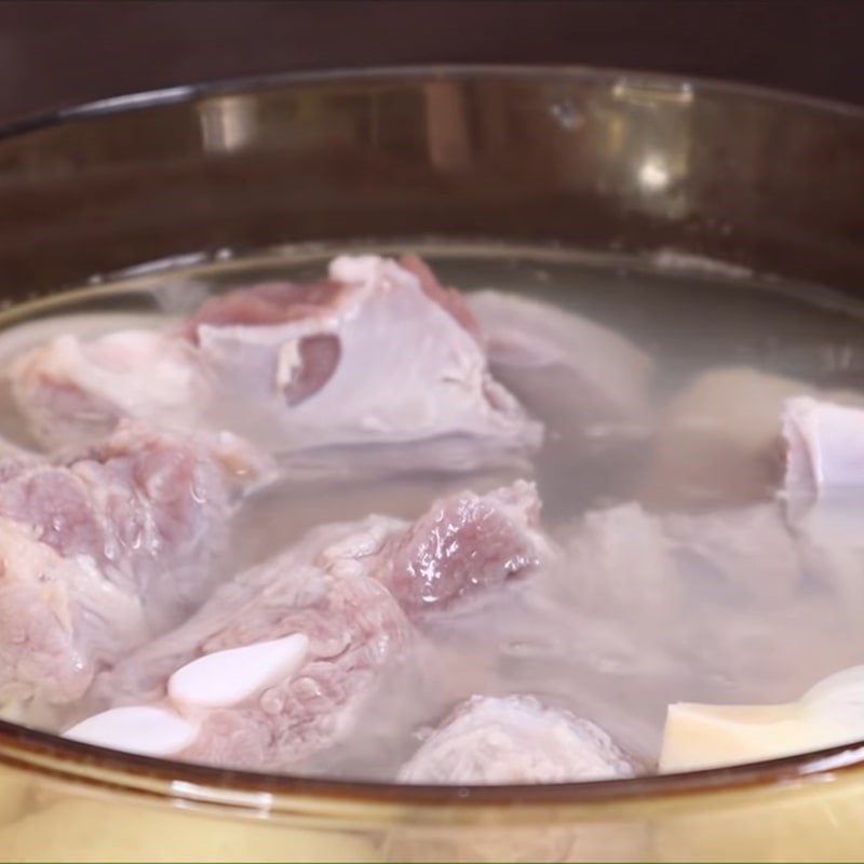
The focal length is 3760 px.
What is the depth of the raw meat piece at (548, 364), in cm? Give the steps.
Opposite edges: (466, 299), (653, 373)
True size ≈ 4.0 cm
Size in the image = √((653 − 466)² + (373 − 299)²) = 201 px
Distance = focal length × true size ÷ size in the image = 3760 × 4.0 ÷ 201 = 74.8 cm
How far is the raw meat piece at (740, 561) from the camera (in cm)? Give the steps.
Opposite edges: (670, 555), (800, 555)
True size ≈ 2.4 cm
Size in the image = 800 − 670 = 130 px
Distance = focal length × true size ÷ size in the image = 3760 × 2.4 ÷ 130 = 69.4 cm
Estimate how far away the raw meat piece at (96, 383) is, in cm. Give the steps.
Opposite edges: (14, 401), (200, 367)
True size ≈ 3.6 cm
Size in the image = √((200 − 14)² + (401 − 367)²) = 189 px
Distance = focal length × true size ÷ size in the image = 3760 × 3.6 ÷ 189 = 71.6 cm
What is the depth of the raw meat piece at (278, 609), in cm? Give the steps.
Opposite edges: (173, 754), (527, 481)
True size ≈ 7.7 cm
Size in the image = √((527 − 173)² + (754 − 481)²) = 447 px
Distance = focal length × true size ÷ size in the image = 3760 × 7.7 ÷ 447 = 64.8 cm
